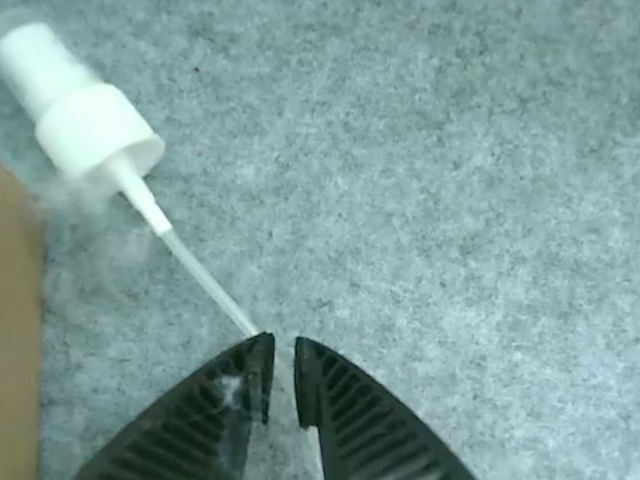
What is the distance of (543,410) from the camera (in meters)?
0.14

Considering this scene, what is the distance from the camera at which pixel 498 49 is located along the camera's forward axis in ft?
0.54

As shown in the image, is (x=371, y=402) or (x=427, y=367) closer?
(x=371, y=402)

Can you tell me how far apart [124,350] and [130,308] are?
0.034ft

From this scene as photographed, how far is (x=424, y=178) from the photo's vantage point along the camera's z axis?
153 millimetres

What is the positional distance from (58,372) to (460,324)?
10.2 cm

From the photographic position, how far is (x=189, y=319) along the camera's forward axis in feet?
0.45

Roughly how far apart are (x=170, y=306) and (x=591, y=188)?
0.12 m

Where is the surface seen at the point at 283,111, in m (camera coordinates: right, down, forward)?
(-0.010, -0.036, 0.150)

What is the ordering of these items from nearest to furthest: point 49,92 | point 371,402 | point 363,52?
point 371,402 < point 49,92 < point 363,52

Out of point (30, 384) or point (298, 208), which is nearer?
point (30, 384)

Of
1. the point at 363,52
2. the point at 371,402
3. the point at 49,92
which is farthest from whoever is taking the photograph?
the point at 363,52

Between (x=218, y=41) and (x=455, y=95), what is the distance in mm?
69

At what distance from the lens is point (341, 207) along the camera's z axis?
148 mm

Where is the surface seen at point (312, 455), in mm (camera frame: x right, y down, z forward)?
(-2, 53, 133)

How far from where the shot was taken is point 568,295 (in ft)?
0.50

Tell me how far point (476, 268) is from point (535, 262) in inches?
0.70

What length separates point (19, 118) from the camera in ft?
0.45

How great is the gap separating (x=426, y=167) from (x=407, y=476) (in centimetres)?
9.1

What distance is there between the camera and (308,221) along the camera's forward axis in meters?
0.15

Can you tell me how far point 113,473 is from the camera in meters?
0.08

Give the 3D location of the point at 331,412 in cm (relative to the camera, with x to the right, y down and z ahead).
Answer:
(0.2, 3.2, 10.0)

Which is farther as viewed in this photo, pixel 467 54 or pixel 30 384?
pixel 467 54
